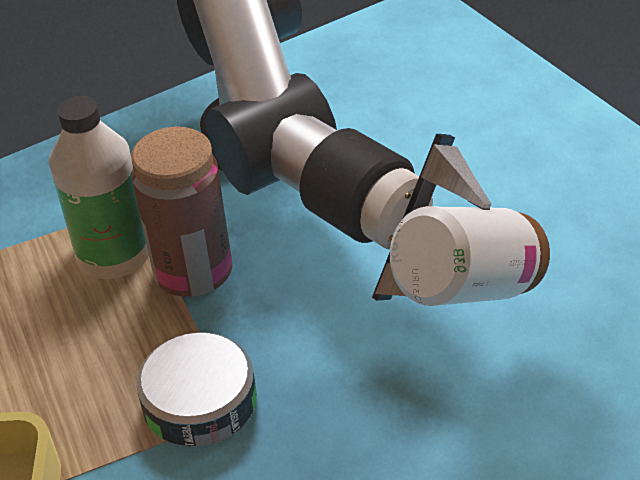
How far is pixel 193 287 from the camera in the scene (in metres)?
0.933

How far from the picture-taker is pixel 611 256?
0.957 metres

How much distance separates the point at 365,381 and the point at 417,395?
0.041 meters

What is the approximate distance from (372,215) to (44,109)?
62.36 inches

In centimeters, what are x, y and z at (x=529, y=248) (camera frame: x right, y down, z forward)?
(14.4, 0.6, 80.5)

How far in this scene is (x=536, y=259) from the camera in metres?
0.812

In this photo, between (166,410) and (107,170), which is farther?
(107,170)

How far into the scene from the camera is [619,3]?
2.441 m

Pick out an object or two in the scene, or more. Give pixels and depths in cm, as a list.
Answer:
- jar (182, 211): 87.6 cm

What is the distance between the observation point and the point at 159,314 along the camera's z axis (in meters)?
0.936

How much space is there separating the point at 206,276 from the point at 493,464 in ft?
0.890

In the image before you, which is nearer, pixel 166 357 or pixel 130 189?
pixel 166 357

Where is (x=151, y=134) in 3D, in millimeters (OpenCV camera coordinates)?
(-128, -80, 891)

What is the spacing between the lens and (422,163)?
1.054m

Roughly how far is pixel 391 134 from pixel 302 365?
0.285 meters

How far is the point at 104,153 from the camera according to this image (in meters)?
0.895

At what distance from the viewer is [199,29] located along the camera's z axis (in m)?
0.969

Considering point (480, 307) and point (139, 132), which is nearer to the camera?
point (480, 307)
